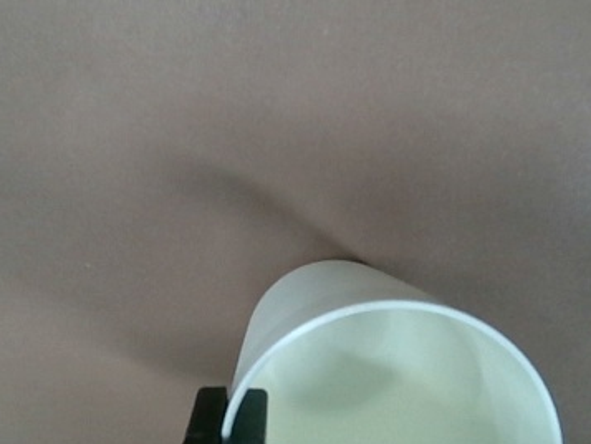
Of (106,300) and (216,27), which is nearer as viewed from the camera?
(216,27)

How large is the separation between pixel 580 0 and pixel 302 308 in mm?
130

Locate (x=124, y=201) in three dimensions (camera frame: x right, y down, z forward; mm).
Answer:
(-58, -7, 217)

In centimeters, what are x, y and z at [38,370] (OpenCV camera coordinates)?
(-9.5, 5.5, 23.5)

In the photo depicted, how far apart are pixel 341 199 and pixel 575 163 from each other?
0.077 meters

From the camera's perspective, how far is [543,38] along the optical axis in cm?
20.1

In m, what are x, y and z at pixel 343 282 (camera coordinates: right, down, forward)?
(0.013, 0.017, 0.181)

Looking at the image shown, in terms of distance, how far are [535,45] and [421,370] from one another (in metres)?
0.110

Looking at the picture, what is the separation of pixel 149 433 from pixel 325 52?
153mm

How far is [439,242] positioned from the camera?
219 mm

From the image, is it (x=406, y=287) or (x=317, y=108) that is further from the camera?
(x=317, y=108)

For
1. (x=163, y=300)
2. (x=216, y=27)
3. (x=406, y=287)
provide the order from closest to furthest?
(x=406, y=287), (x=216, y=27), (x=163, y=300)

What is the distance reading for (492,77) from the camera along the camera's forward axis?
20.5 centimetres

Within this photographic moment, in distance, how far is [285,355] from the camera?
0.225m

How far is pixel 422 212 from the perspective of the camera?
0.711ft

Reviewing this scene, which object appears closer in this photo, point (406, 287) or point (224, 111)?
point (406, 287)

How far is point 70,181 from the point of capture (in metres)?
0.216

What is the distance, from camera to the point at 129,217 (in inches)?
8.62

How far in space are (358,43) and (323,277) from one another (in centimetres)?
7.4

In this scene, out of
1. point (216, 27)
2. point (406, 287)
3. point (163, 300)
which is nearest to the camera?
point (406, 287)

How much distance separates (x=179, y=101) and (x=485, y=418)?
0.437ft

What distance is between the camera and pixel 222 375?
234 millimetres

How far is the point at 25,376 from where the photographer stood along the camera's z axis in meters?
0.236
